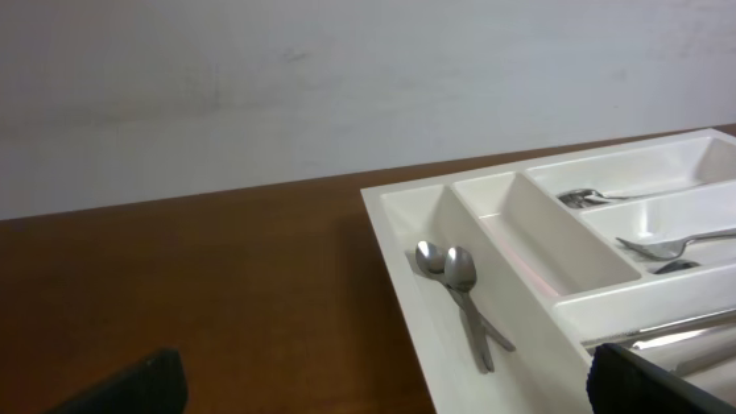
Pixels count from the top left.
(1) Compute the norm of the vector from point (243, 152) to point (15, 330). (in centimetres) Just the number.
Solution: 31.7
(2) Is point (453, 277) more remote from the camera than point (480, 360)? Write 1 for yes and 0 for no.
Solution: 1
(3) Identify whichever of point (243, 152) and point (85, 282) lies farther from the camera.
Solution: point (243, 152)
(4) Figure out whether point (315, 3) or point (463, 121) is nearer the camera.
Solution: point (315, 3)
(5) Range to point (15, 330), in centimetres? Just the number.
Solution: 40.6
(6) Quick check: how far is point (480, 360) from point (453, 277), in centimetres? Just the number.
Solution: 8.6
